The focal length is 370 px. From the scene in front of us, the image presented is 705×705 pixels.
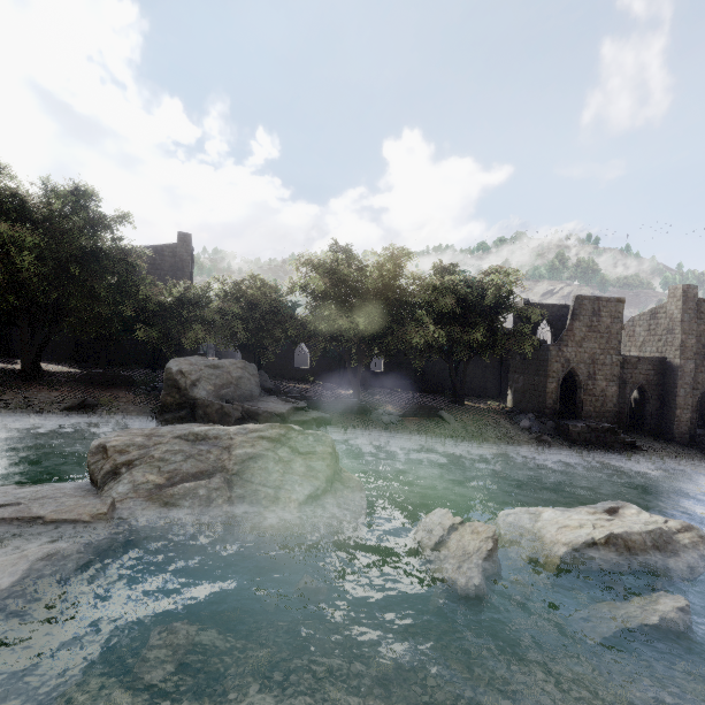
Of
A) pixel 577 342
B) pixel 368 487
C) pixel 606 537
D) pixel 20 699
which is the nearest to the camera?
pixel 20 699

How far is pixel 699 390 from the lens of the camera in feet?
97.3

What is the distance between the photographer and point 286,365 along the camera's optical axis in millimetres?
40313

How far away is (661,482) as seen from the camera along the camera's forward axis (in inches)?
851

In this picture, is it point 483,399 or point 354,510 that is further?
point 483,399

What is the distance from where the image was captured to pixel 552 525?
39.2 feet

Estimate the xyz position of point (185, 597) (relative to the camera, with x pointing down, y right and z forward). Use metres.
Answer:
(5.90, -4.02, 8.92)

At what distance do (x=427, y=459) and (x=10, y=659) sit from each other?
1738 cm

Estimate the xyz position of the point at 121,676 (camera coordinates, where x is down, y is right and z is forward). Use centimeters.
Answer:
(584, -416, 668)

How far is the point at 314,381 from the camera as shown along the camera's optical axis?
1575 inches

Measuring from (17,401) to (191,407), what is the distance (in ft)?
27.8

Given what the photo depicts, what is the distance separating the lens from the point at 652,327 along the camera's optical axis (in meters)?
32.1

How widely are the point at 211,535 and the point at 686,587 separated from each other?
14000 millimetres

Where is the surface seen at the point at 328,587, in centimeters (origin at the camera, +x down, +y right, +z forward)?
(597, -61, 939)

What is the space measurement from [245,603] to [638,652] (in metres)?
9.20

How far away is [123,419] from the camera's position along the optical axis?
19186 millimetres

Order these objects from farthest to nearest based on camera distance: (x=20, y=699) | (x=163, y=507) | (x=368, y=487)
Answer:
(x=368, y=487) → (x=163, y=507) → (x=20, y=699)

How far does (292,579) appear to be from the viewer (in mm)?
10016

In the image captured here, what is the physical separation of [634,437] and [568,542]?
2461cm

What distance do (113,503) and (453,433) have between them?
65.5 feet

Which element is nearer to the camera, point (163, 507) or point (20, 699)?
point (20, 699)

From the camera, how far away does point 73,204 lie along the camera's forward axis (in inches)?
951

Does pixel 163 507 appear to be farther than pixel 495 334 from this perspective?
No
